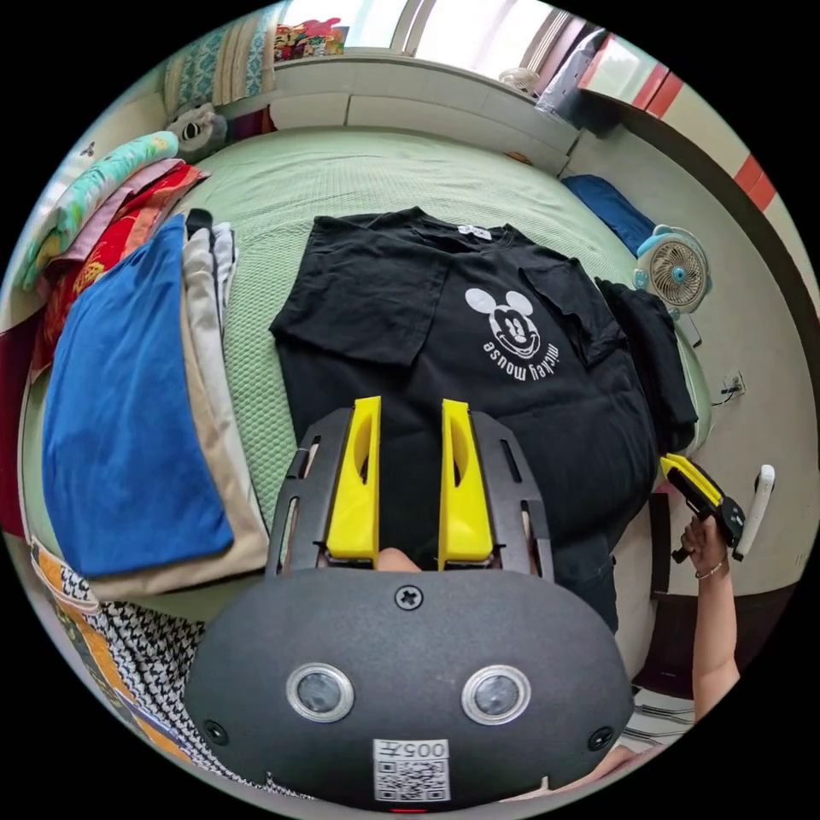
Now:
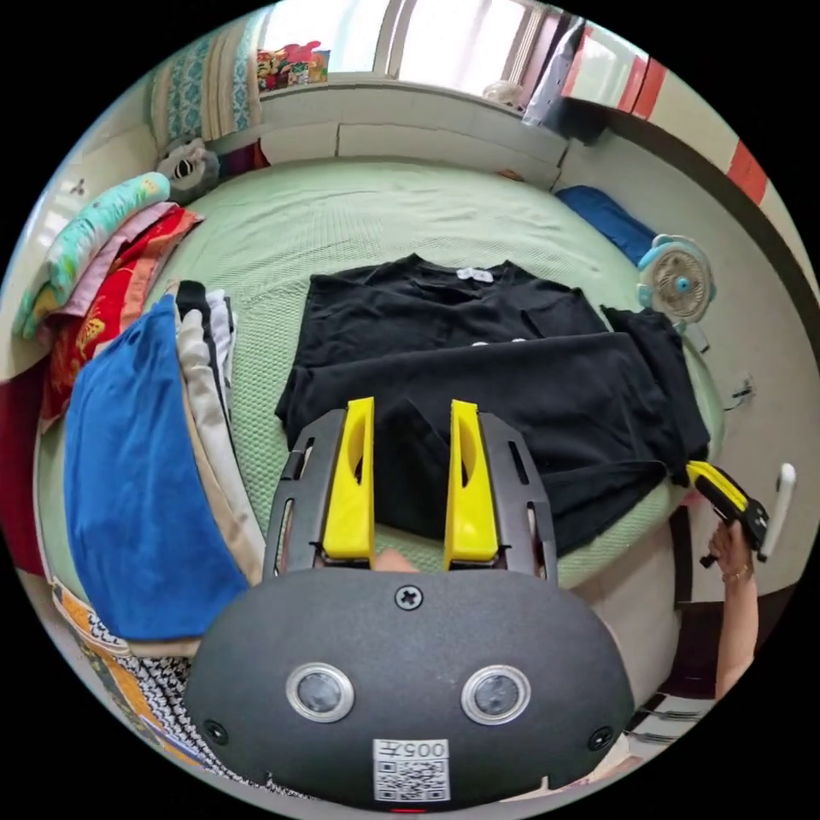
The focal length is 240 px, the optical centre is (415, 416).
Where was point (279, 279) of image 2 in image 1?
[283, 221]
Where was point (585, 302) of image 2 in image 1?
[581, 272]
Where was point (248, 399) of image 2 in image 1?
[243, 320]
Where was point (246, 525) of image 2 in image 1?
[226, 434]
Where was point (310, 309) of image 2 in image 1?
[312, 245]
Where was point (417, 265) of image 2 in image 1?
[419, 217]
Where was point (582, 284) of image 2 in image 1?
[579, 256]
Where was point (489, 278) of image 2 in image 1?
[489, 237]
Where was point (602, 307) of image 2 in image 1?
[597, 279]
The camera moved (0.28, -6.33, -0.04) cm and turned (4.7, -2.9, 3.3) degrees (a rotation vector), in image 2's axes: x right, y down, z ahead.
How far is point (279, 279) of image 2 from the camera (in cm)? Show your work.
Match in image 1: (283, 221)
Lens distortion: too large to triangulate
Estimated depth ≈ 33.2 cm
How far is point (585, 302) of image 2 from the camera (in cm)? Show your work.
Match in image 1: (581, 272)
Lens distortion: too large to triangulate
Estimated depth ≈ 41.7 cm
